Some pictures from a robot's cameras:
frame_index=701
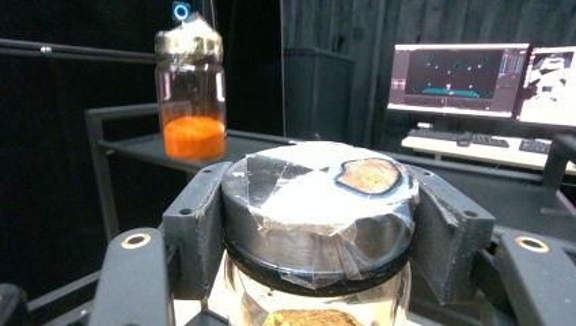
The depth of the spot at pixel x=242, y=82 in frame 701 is 1.4 m.
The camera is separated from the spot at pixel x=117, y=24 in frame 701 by 1.2 m.
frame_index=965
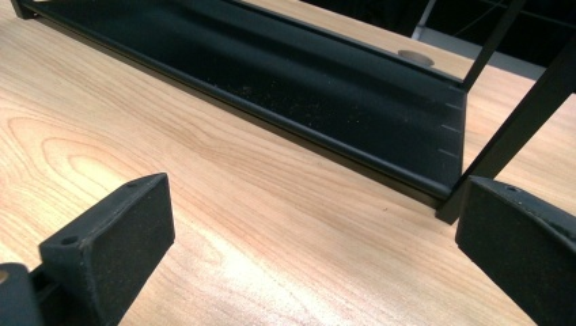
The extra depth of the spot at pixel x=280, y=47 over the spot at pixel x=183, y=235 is 0.1 m.
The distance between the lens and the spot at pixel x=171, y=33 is 0.2 m.
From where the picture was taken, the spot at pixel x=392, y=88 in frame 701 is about 1.9 m away.
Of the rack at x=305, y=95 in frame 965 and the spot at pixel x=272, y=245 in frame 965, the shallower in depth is the spot at pixel x=272, y=245 in frame 965.
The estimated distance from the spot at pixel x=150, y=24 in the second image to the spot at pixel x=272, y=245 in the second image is 0.2 m.
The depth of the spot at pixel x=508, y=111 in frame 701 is 1.7 m.
